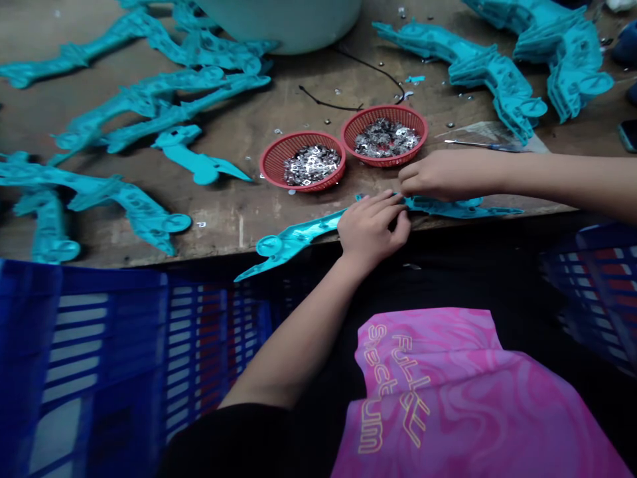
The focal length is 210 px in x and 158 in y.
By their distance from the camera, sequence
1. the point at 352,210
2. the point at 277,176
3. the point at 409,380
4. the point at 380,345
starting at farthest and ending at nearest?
the point at 277,176
the point at 352,210
the point at 380,345
the point at 409,380

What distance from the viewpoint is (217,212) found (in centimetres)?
46.8

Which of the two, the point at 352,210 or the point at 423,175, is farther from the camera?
the point at 352,210

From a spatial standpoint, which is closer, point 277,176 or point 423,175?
point 423,175

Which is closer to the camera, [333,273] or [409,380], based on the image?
[409,380]

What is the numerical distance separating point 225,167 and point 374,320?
41.5 centimetres

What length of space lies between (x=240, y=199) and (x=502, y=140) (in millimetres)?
473

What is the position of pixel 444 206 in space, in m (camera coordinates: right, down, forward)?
(0.187, -0.067, 0.286)

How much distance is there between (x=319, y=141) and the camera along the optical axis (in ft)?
1.303

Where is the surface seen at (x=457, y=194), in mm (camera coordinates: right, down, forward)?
(151, -68, 204)

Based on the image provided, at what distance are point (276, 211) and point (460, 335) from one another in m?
0.367

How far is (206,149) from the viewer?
1.704ft

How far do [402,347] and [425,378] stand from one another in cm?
3.8

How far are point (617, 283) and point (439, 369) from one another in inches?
12.53

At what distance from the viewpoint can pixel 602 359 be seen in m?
0.224

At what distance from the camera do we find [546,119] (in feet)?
0.812

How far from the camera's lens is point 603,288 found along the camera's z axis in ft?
0.657

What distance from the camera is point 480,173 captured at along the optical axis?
177mm

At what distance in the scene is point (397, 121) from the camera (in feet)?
1.127

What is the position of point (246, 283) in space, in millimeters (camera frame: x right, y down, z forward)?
(-177, 161, 696)

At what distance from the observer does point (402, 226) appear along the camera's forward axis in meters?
0.272

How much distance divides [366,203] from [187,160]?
0.358 m

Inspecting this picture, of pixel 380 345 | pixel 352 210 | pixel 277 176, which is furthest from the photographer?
pixel 277 176
